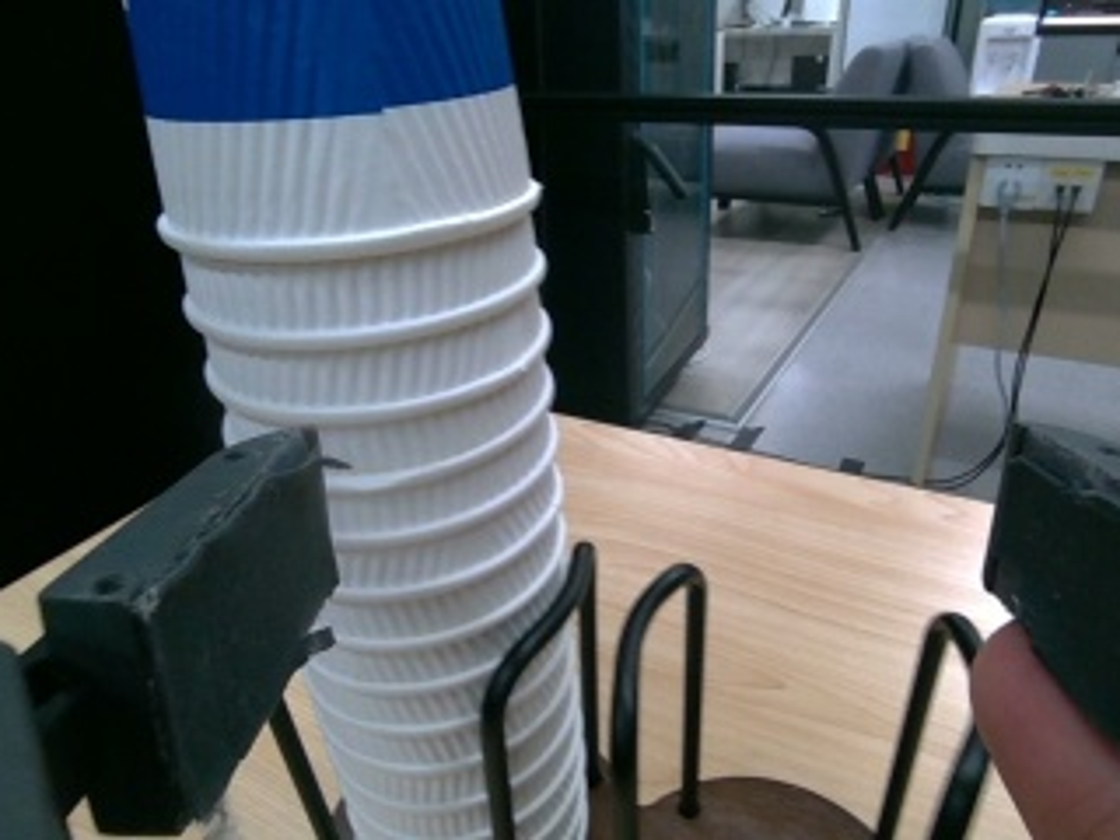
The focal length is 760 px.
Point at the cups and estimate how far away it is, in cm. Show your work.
Pixel: (383, 435)
Opposite edges: (227, 431), (552, 384)
Apparent size = √((552 − 227)² + (431 − 384)²) = 328 px
True size ≈ 7.2 cm
Distance from the camera = focal length × true size ÷ apparent size = 760 × 7.2 ÷ 328 = 16.7 cm
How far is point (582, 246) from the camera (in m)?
1.49
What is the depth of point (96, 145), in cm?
98.9
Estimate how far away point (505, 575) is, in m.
0.18
